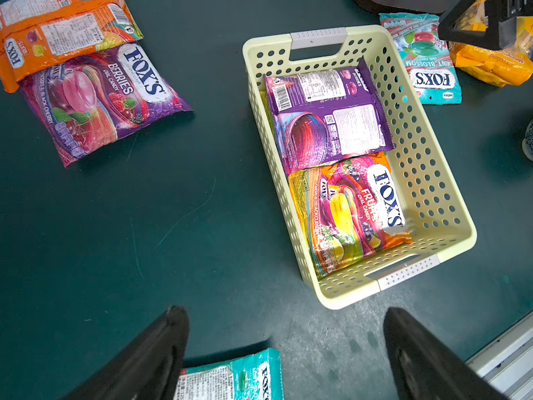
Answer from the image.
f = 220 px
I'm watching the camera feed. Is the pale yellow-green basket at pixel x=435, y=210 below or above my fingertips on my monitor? Above.
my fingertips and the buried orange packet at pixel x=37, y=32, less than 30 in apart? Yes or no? Yes.
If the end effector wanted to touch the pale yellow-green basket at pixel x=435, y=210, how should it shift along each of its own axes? Right by 7.9 in, down by 2.6 in, forward by 7.7 in.
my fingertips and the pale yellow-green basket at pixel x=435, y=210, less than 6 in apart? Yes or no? No.
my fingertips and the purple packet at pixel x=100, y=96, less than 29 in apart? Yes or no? Yes.
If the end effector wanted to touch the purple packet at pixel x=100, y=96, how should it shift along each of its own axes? Left by 8.8 in, up by 2.5 in, forward by 8.9 in.
